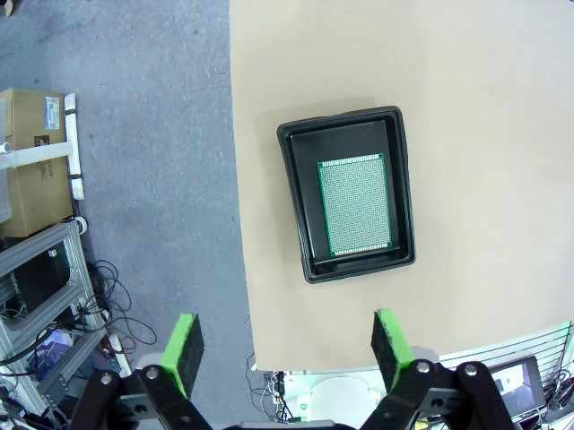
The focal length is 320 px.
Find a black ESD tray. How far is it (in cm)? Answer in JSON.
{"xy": [368, 132], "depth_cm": 35.8}
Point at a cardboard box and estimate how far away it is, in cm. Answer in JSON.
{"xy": [39, 188], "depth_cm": 106.0}
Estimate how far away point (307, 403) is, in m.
0.611
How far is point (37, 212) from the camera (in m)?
1.051
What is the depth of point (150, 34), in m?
1.107
